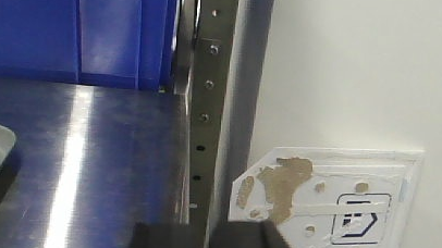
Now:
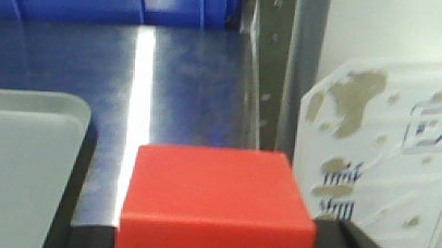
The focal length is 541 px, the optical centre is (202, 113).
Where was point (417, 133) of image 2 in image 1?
[344, 224]
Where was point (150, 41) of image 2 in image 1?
[84, 95]
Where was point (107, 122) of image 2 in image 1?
[33, 153]
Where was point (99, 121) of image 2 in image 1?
[25, 153]
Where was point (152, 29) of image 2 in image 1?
[87, 87]
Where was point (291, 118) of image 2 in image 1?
[222, 207]
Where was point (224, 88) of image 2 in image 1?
[156, 133]
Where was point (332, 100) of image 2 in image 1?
[262, 186]
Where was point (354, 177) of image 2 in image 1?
out of view
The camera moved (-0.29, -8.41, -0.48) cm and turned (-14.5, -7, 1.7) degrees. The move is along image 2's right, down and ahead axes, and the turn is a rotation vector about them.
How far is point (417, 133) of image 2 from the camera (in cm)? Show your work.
In image 1: (344, 224)
Lens distortion: small
Without the rotation = (344, 224) rotated by (14.5, 7, -1.7) degrees = (416, 82)
Disparity in y = 82 − 133 = -51 px
Pixels from centre = 82 − 113 = -31 px
Depth = (focal length × move down − pixels from centre × move ahead) ÷ disparity = (541 × (-8.41) − (-31) × (-0.48)) ÷ (-51) = (-4549.81 − 14.88) ÷ (-51) = -4564.69 ÷ (-51) = 89.5 cm
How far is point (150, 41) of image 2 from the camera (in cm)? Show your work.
In image 1: (84, 95)
Lens distortion: small
Without the rotation = (84, 95) rotated by (14.5, 7, -1.7) degrees = (146, -42)
Disparity in y = -42 − 41 = -83 px
Pixels from centre = -42 − 113 = -155 px
Depth = (focal length × move down − pixels from centre × move ahead) ÷ disparity = (541 × (-8.41) − (-155) × (-0.48)) ÷ (-83) = (-4549.81 − 74.4) ÷ (-83) = -4624.21 ÷ (-83) = 55.7 cm
